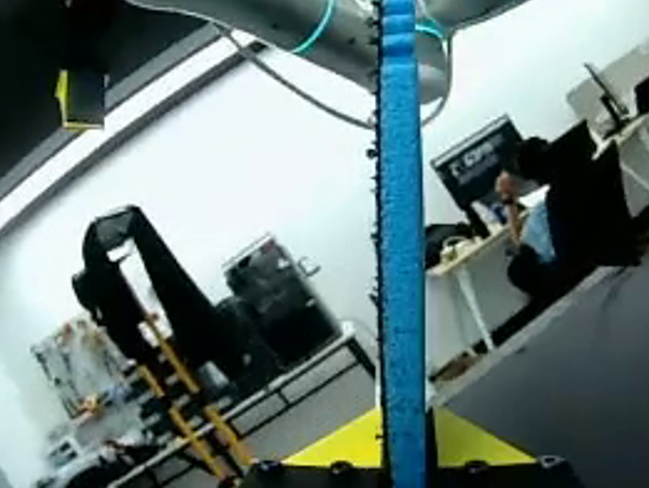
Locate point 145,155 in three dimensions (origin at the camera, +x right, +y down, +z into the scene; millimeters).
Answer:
(-1208, -564, 3337)

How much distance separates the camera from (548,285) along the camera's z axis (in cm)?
242.9

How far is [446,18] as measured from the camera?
0.61 metres

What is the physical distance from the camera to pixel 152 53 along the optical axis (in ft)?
9.97

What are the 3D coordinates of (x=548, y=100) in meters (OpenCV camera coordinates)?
(1.511, -0.976, 3.256)

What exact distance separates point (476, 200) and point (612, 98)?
3.892ft

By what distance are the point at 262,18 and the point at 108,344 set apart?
10.669 ft

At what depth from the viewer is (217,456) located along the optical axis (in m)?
3.05

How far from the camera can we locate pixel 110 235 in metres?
2.36

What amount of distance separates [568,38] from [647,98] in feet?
2.68

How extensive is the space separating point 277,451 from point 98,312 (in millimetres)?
1430

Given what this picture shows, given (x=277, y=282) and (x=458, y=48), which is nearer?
(x=277, y=282)

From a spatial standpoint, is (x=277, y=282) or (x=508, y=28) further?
(x=508, y=28)

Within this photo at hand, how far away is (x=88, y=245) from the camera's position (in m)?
2.30

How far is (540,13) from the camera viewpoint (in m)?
3.27

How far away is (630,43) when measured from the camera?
3249 millimetres

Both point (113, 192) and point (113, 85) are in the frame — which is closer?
point (113, 85)
